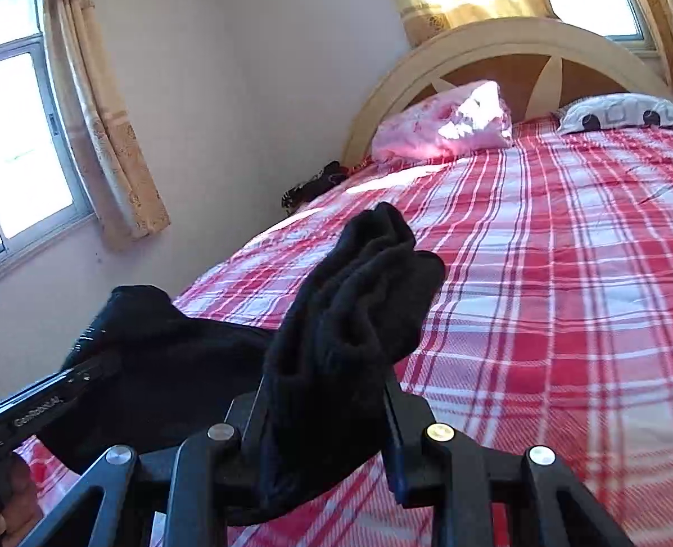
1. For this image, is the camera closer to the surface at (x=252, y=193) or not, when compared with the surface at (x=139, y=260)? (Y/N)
N
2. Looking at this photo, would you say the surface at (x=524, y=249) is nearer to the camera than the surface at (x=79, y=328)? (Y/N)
Y
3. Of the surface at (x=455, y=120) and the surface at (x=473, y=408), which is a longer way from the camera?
Probably the surface at (x=455, y=120).
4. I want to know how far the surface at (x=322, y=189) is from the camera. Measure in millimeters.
Roughly 1676 mm.
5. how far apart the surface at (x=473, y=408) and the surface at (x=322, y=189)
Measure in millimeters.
Somewhere around 1543 mm.
